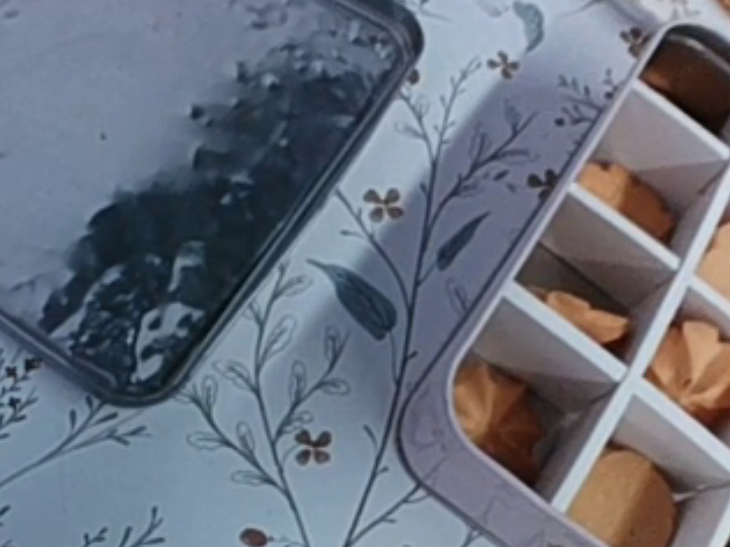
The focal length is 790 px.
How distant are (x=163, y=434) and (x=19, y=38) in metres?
0.164

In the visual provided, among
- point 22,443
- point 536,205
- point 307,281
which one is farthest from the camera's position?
point 536,205

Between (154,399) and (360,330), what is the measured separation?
0.069 metres

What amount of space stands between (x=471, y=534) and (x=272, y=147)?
0.145m

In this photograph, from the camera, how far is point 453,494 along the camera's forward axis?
22.7 cm

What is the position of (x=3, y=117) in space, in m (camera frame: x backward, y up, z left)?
(-0.262, 0.060, 0.128)

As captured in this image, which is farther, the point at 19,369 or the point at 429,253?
the point at 429,253

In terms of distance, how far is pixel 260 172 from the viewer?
26.7cm

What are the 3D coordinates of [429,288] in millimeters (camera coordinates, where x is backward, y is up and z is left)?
(-262, -5, -22)

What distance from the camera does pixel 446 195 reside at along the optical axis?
277 mm

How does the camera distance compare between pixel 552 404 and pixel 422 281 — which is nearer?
pixel 552 404

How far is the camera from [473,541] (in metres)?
0.233

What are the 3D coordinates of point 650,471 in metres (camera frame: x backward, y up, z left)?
(-0.226, -0.058, -0.088)

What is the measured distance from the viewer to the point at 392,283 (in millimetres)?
261

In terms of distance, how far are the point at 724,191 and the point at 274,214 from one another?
147mm

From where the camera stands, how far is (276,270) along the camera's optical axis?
255 millimetres

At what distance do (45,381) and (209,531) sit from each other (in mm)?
70

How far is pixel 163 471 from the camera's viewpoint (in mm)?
226

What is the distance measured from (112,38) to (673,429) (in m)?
0.235

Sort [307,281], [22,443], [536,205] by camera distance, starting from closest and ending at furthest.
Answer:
[22,443]
[307,281]
[536,205]

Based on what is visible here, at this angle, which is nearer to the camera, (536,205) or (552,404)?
(552,404)

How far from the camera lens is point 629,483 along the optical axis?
0.735 feet

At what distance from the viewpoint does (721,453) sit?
0.203 m
